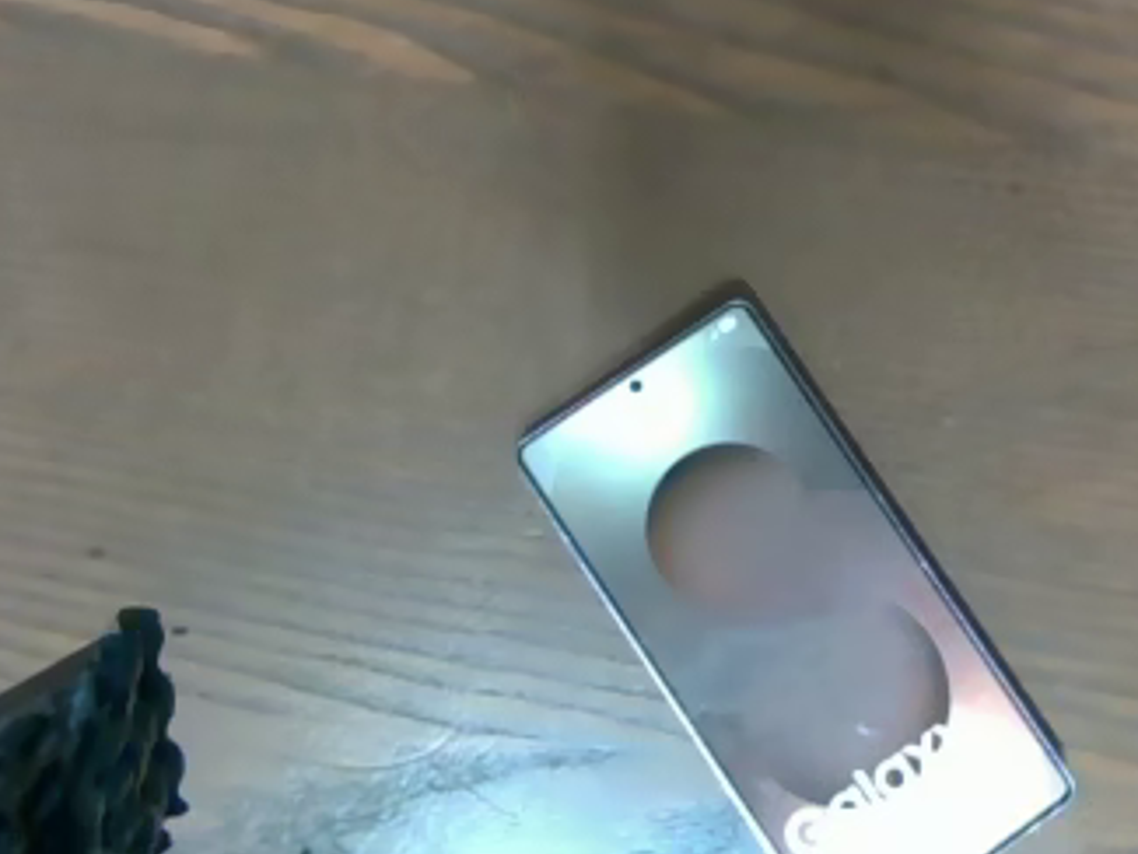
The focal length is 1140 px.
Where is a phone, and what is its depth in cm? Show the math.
Location: (856, 712)
Endpoints: (673, 701), (917, 537)
Apparent size = sqrt((917 - 673)**2 + (701 - 537)**2) = 294 px
True size ~ 7.9 cm
Distance from the camera = focal length * true size / apparent size = 1140 * 7.9 / 294 = 30.6 cm
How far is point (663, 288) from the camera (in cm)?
32.8
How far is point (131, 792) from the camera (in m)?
0.09
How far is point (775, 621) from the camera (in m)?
0.31
